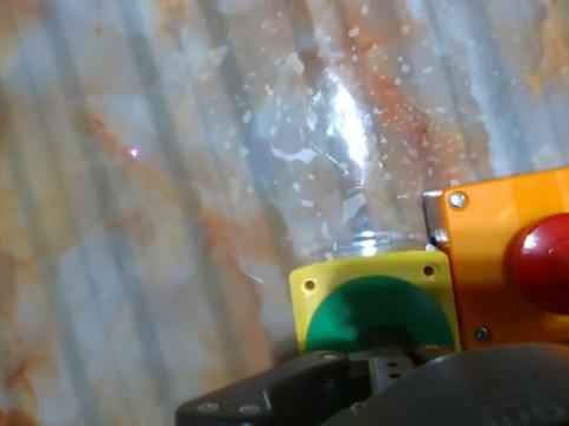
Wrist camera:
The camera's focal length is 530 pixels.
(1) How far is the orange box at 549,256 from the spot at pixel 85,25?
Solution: roughly 27cm
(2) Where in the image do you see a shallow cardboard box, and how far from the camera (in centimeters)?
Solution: no shallow cardboard box in view
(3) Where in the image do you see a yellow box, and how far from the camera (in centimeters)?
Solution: 375,304, 21cm
